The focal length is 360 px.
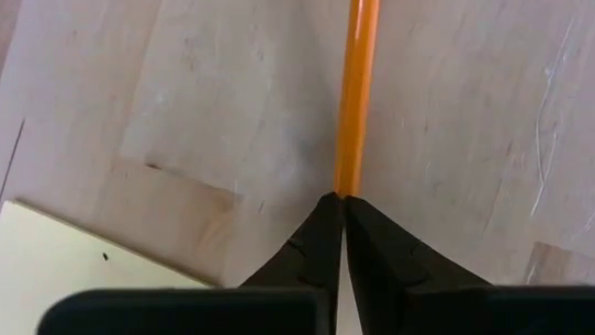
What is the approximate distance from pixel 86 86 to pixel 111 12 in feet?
0.07

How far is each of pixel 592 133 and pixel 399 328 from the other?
2.96 inches

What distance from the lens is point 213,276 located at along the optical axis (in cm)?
10.4

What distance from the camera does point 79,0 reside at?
4.11 inches

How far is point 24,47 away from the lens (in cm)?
10.7

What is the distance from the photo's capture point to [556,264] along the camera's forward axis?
3.64 inches

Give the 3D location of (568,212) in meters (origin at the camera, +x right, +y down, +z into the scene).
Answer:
(0.072, 0.012, 0.091)

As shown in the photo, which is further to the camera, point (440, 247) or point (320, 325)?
point (440, 247)

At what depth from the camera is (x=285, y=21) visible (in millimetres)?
97

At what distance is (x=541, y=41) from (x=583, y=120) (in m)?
0.02

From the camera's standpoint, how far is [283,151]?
99 millimetres

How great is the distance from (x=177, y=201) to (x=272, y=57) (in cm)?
4.9

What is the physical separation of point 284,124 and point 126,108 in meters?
0.05

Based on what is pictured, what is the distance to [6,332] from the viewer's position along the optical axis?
0.369 ft

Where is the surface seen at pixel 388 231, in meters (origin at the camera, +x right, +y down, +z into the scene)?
(0.021, 0.014, 0.081)

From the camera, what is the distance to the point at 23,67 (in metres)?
0.11

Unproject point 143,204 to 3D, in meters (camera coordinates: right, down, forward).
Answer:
(-0.044, 0.011, 0.105)

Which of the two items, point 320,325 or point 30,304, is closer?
point 320,325

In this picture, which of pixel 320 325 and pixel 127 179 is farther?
pixel 127 179

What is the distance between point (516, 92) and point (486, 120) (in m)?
0.01

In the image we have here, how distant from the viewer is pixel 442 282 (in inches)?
2.35
